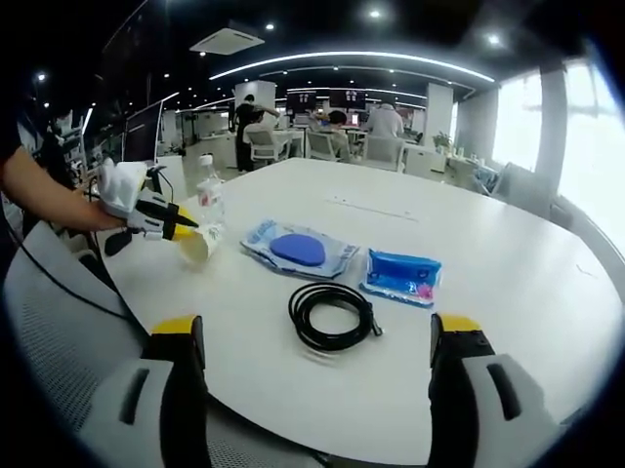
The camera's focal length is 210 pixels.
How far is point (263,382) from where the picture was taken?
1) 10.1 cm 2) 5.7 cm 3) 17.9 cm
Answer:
3
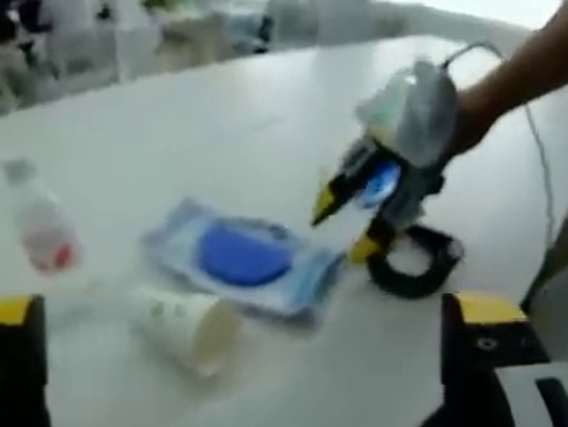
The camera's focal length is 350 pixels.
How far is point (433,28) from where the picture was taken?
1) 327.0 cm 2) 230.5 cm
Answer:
2
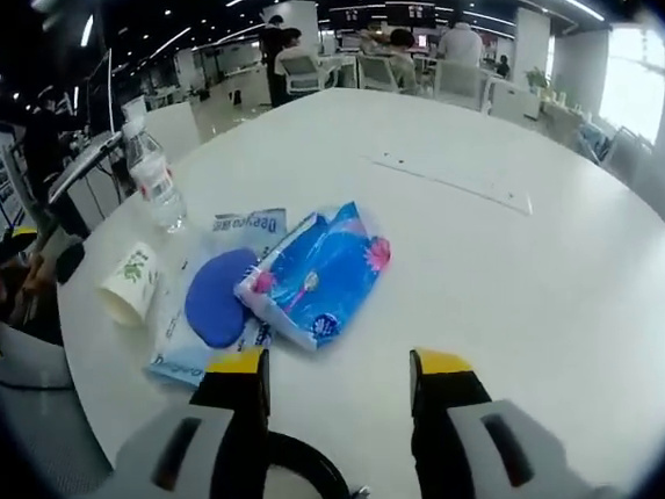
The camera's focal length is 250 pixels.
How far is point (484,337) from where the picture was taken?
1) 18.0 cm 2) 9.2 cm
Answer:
1
